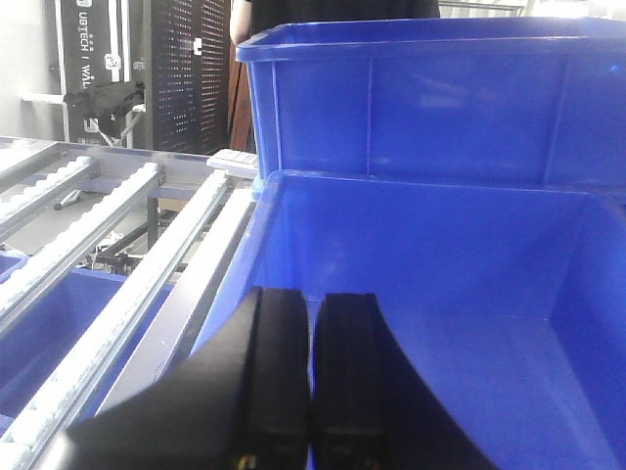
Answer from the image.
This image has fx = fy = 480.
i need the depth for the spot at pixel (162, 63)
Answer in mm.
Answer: It's 2138 millimetres away.
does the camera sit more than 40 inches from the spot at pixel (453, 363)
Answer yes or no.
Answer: No
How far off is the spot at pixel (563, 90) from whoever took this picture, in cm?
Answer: It's about 46.5 centimetres away.
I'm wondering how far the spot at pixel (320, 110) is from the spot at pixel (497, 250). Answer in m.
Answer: My estimate is 0.244 metres.
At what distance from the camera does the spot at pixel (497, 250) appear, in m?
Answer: The camera is 0.527 metres from the spot at pixel (497, 250).
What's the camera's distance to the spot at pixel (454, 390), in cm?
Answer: Approximately 47.4 centimetres.
